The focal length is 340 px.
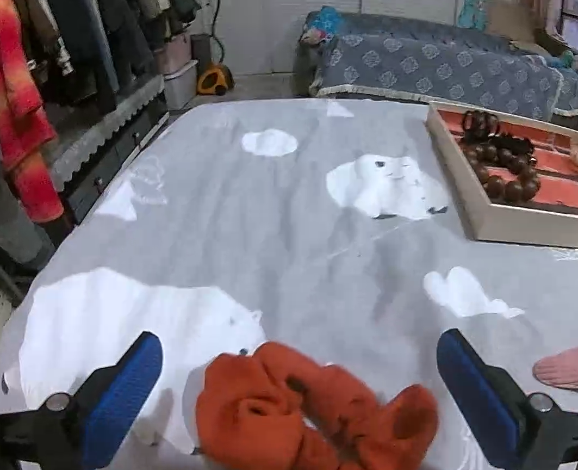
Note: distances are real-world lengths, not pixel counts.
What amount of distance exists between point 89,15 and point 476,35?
3223 mm

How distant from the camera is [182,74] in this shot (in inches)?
98.59

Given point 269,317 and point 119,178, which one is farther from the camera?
point 119,178

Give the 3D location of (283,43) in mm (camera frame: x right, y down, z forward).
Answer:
(-71, -1962, 3037)

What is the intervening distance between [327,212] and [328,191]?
29mm

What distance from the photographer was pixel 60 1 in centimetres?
85.2

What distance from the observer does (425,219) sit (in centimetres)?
25.6

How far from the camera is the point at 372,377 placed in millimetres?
160

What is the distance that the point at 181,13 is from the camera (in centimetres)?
188.5

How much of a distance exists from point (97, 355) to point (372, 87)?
1.52 meters

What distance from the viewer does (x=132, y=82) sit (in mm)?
1895

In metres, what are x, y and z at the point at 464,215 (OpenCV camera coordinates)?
(0.150, -0.017, 0.260)

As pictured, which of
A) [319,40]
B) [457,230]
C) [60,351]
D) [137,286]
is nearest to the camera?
[60,351]

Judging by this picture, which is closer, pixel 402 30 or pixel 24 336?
pixel 24 336

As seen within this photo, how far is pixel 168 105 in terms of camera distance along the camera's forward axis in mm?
2519

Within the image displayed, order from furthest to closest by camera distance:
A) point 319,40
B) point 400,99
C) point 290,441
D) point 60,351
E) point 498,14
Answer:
point 498,14, point 319,40, point 400,99, point 60,351, point 290,441

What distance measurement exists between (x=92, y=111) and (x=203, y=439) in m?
1.99

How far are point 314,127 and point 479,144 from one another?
0.657 ft

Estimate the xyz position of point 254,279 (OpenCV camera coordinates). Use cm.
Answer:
(-2.3, 2.9, 21.5)

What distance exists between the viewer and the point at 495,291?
0.645ft

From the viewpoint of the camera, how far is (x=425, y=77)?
1.34 meters

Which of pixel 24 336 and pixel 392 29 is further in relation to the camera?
pixel 392 29

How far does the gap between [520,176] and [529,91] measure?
1.58 metres
